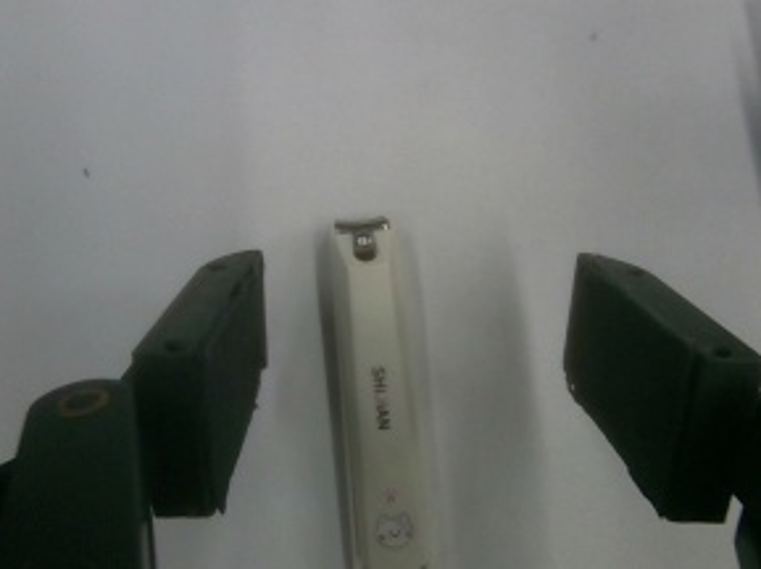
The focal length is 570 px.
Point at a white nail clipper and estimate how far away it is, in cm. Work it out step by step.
Pixel: (383, 472)
Opposite edges: (341, 398), (409, 392)
Apparent size = √((409 − 341)² + (398 − 392)²) = 68 px
Physical size ≈ 1.3 cm
Depth = focal length × physical size / apparent size = 570 × 1.3 / 68 = 10.9 cm
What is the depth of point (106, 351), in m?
0.12
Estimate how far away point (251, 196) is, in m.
0.12
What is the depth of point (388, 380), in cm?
10.5
